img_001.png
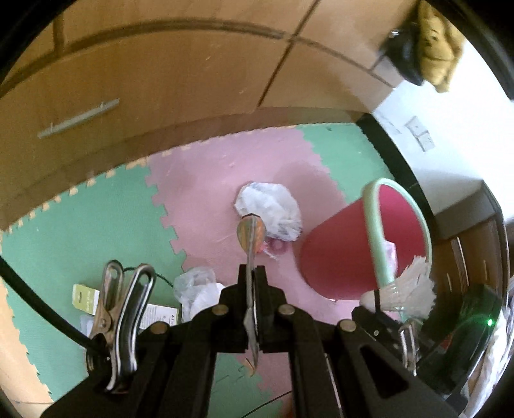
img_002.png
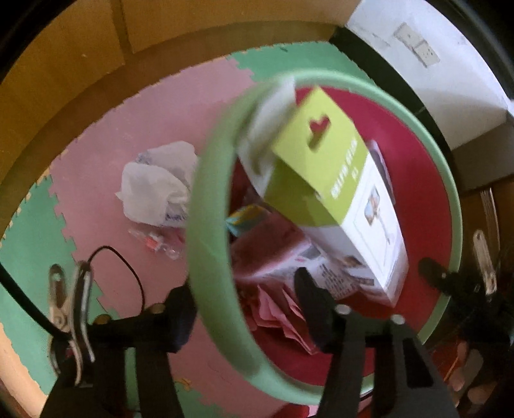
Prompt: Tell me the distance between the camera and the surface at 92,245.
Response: 26.7 cm

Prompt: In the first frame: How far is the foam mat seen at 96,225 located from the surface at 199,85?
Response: 35.7 cm

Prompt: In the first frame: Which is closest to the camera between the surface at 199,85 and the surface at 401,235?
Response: The surface at 199,85

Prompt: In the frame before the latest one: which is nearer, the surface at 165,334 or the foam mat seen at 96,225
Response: The surface at 165,334

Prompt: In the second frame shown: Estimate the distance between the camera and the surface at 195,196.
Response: 7.0 cm

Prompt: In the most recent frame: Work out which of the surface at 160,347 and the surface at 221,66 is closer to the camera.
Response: The surface at 160,347

